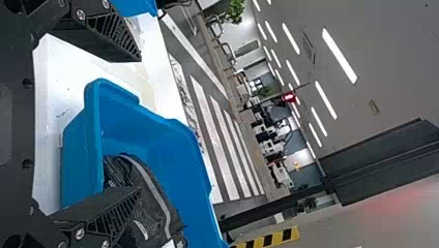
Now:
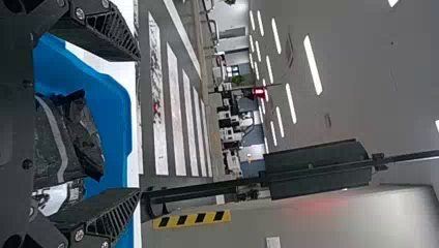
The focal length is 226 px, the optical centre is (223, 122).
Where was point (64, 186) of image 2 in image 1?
[172, 242]
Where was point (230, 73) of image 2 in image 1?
[254, 87]
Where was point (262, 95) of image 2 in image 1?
[293, 99]
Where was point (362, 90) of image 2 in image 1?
[405, 64]
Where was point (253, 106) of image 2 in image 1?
[286, 113]
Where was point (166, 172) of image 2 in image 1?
[220, 199]
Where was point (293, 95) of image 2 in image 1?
[325, 91]
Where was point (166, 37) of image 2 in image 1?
[188, 70]
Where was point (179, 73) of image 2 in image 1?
[208, 100]
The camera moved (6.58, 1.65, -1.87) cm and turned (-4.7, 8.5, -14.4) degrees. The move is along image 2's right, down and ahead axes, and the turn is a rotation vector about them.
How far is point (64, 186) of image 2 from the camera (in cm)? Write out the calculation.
Match in image 1: (172, 242)
Lens distortion: small
With the camera's turn undone = (172, 242) rotated by (4.7, -8.5, 14.4) degrees = (111, 204)
Disparity in x = 111 - 64 = 47 px
Pixels from centre = 111 - 223 = -112 px
Depth = (focal length * move right - pixels from centre * move ahead) / disparity = (226 * 6.58 - (-112) * (-1.87)) / 47 = (1487.08 - 209.44) / 47 = 1277.64 / 47 = 27.2 cm
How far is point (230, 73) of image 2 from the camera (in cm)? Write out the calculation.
Match in image 1: (254, 87)
Lens distortion: small
With the camera's turn undone = (254, 87) rotated by (4.7, -8.5, 14.4) degrees = (231, 73)
Disparity in x = 231 - 230 = 1 px, too small to triangulate
Estimated depth ~ 823.8 cm
